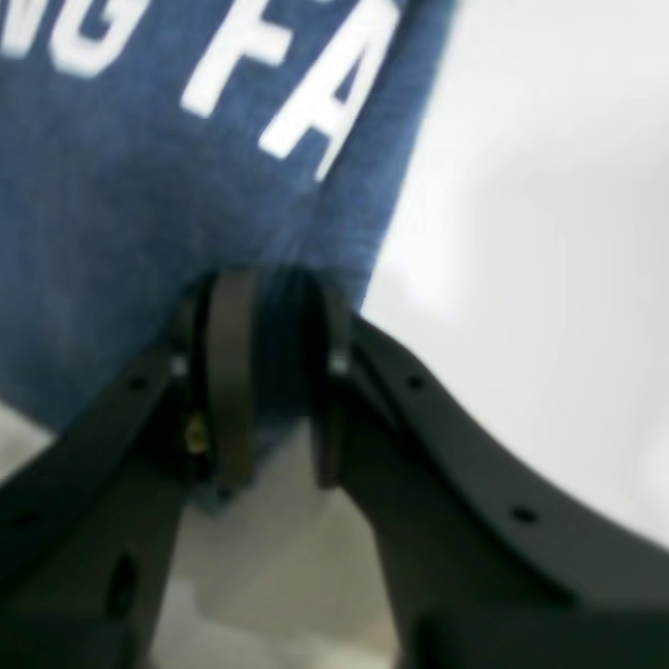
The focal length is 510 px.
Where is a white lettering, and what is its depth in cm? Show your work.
Pixel: (315, 110)
Edges: (312, 66), (366, 96)
Size in the image = √((366 - 312)² + (96 - 66)²) = 62 px
Physical size ≈ 1.6 cm
Distance = focal length × physical size / size in the image = 510 × 1.6 / 62 = 13.2 cm
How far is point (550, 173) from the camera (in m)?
0.117
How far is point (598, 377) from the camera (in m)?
0.116
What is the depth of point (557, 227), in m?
0.117
